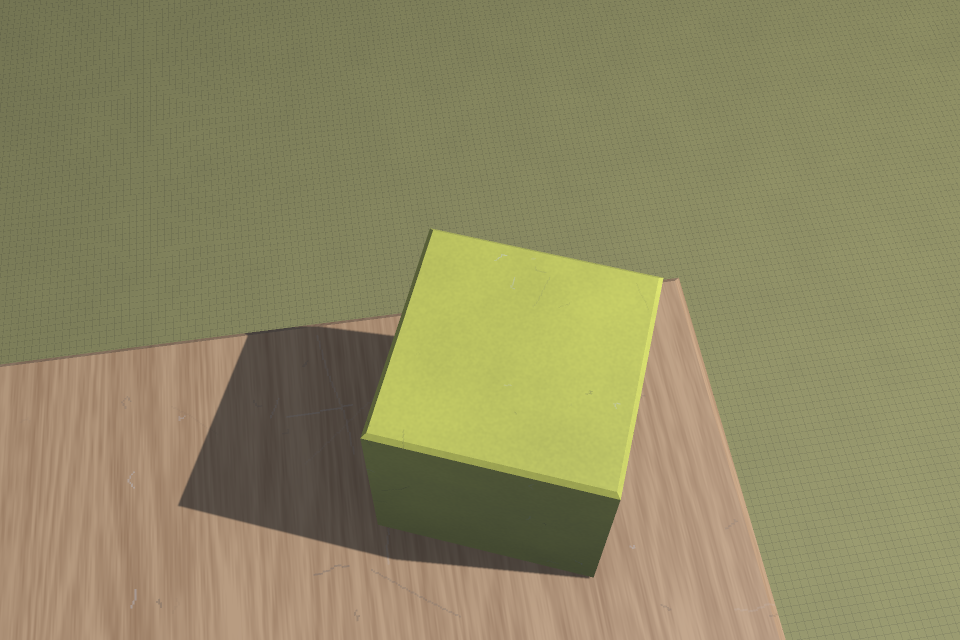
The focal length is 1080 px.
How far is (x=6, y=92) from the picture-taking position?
1.40 meters

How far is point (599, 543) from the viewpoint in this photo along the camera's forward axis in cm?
23.1

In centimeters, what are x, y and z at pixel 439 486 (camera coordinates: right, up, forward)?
(-0.8, -3.5, 22.6)

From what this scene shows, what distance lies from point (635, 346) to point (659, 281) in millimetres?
17

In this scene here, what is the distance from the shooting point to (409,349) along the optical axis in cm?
22.3

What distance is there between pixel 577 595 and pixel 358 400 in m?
0.07

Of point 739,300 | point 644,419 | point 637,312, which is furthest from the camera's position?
point 739,300

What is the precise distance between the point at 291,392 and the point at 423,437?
0.240 ft

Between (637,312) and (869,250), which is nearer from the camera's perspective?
(637,312)

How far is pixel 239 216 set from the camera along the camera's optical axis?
1.31 metres

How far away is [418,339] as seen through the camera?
0.22 metres

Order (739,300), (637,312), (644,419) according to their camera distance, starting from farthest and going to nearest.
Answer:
1. (739,300)
2. (644,419)
3. (637,312)

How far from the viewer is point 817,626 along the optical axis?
3.503ft

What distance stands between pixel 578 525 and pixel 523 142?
1180 mm

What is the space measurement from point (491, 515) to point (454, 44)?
129.3 cm

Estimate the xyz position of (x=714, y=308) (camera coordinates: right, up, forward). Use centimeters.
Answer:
(27.2, 1.3, 125.2)

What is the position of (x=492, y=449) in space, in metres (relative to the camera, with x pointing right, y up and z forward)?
(0.002, -0.025, 0.212)

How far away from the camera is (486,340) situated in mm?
224

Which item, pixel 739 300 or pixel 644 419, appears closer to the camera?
pixel 644 419

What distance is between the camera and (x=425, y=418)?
8.46 inches

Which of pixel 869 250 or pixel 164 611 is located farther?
pixel 869 250

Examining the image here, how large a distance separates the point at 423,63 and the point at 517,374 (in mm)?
1272

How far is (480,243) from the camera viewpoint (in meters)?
0.24
